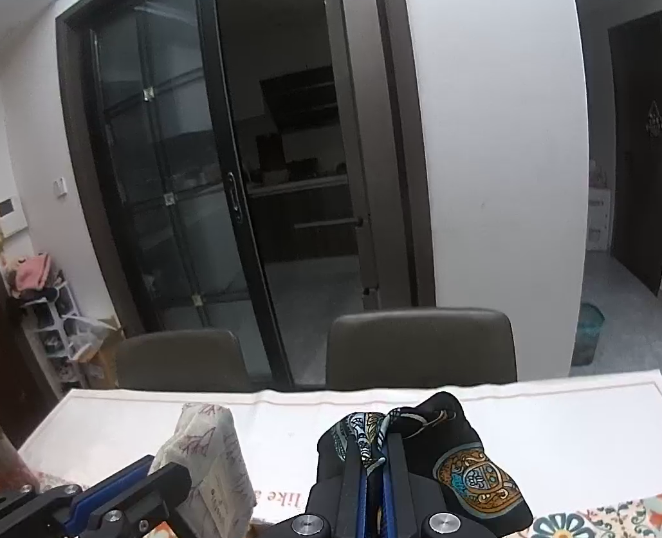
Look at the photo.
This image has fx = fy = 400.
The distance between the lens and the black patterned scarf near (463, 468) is 0.11 m.
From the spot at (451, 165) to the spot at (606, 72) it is 2.78 m.
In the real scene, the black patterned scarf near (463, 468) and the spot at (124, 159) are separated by 1.97 m, point to point.
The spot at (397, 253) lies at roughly 1.64 m from the camera.
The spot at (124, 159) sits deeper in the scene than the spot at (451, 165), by 0.38 m.
